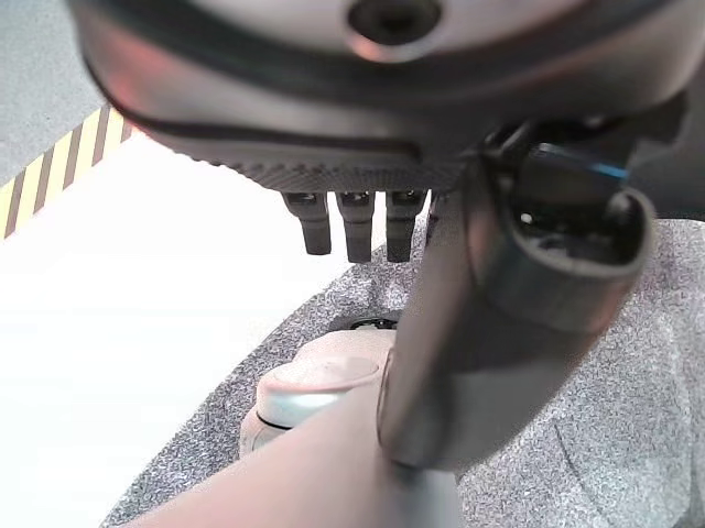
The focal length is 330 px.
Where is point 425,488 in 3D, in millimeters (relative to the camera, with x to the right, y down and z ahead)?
(17, 65, 104)

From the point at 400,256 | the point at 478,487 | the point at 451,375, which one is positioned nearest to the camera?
the point at 451,375

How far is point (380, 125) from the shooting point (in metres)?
0.053

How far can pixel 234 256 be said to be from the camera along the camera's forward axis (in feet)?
1.658

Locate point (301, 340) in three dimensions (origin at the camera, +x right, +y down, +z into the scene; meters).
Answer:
(-0.103, 0.090, 0.495)

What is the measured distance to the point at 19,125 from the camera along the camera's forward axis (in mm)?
533

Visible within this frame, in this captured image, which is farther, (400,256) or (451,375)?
(400,256)

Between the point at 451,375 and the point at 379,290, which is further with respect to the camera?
the point at 379,290

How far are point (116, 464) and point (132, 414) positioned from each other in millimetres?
70

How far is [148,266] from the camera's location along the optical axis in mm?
505

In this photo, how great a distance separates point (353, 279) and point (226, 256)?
0.641 ft

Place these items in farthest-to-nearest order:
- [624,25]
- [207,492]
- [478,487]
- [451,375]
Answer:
[478,487]
[207,492]
[451,375]
[624,25]

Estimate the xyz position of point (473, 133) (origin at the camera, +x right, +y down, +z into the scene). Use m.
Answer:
(0.016, -0.023, 0.053)

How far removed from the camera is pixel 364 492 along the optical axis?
0.098m

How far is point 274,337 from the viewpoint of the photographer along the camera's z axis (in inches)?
19.47

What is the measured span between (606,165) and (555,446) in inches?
21.90

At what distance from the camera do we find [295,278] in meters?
0.502

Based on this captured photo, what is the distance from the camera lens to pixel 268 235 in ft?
1.668

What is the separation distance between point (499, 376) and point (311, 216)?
99mm

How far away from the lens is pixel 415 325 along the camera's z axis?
81 mm

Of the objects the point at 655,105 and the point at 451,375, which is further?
the point at 451,375

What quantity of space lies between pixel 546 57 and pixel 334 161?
37mm

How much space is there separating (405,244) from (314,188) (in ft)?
0.308
